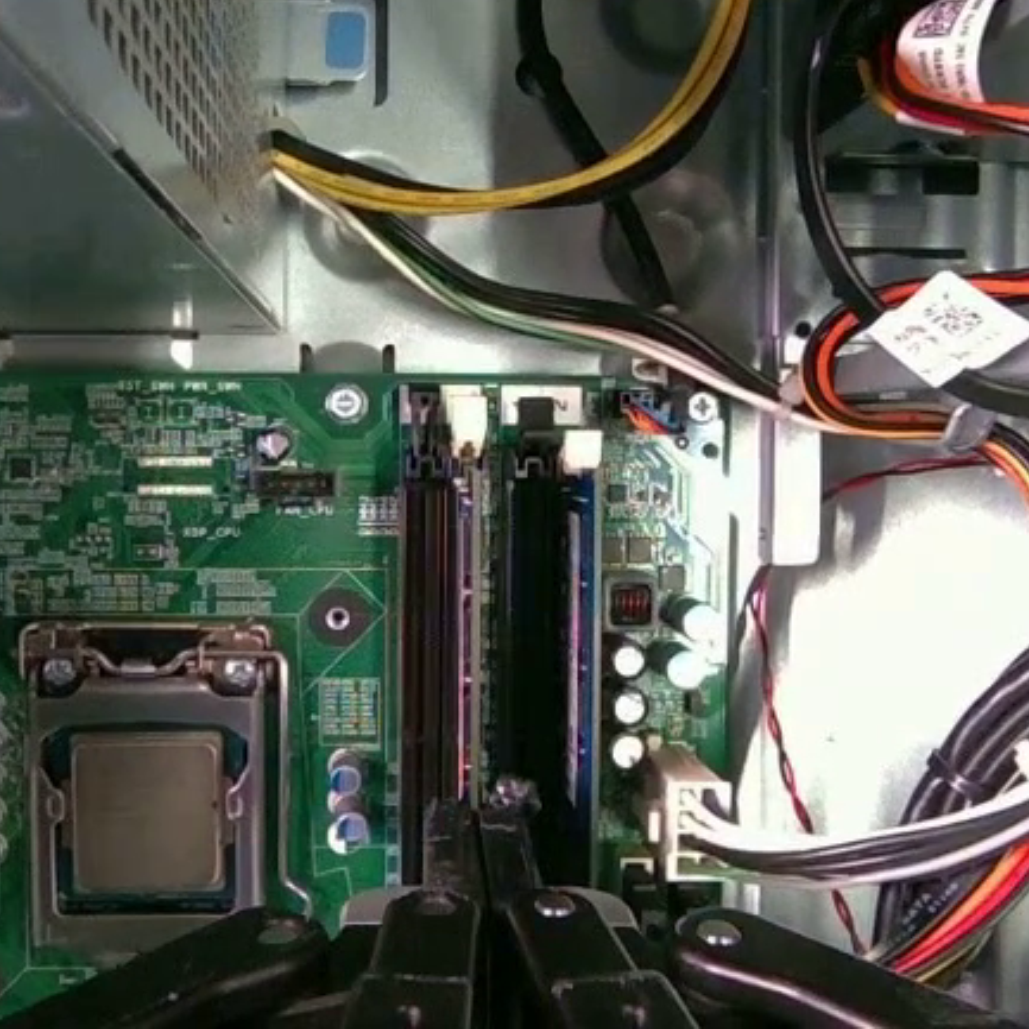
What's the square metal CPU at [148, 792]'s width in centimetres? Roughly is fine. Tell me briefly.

The width of the square metal CPU at [148, 792] is 3 cm.

